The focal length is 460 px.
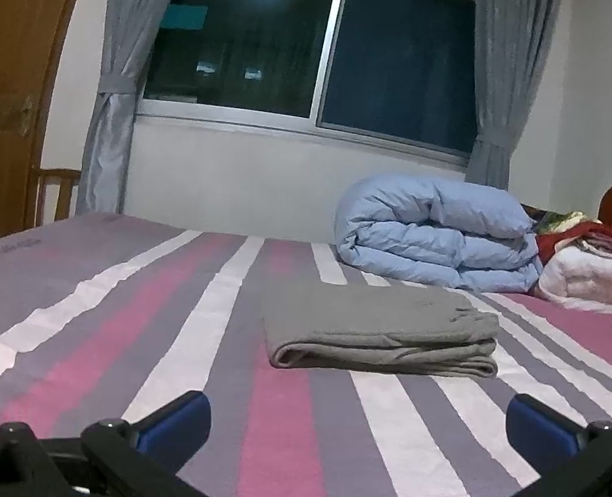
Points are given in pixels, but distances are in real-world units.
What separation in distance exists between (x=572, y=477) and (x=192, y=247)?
3.649ft

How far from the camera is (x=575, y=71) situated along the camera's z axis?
189.4cm

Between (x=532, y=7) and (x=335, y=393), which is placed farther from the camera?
(x=532, y=7)

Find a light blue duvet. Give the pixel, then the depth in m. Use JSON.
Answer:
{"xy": [439, 235], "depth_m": 1.108}

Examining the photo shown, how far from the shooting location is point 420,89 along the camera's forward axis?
2014mm

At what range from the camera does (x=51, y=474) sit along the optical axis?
0.216ft

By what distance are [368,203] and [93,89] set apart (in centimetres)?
142.3

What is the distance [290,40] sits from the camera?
6.347 feet

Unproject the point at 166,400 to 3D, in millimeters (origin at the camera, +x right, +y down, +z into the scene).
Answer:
(-122, 126, 364)

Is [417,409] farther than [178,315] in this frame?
No

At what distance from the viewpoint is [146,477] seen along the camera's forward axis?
0.071 m

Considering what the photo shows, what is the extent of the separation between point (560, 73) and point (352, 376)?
2.222 metres

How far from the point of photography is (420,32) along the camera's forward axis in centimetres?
197.4

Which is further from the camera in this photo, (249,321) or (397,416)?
(249,321)

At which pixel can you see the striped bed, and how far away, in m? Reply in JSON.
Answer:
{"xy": [66, 339], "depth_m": 0.450}

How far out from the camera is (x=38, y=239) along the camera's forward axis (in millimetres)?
917

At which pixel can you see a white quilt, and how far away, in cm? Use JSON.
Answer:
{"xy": [610, 278], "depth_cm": 104.2}

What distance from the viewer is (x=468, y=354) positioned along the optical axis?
1.720 feet

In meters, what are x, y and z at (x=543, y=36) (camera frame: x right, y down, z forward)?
(1.137, -1.098, 1.882)

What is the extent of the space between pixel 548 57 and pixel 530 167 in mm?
616
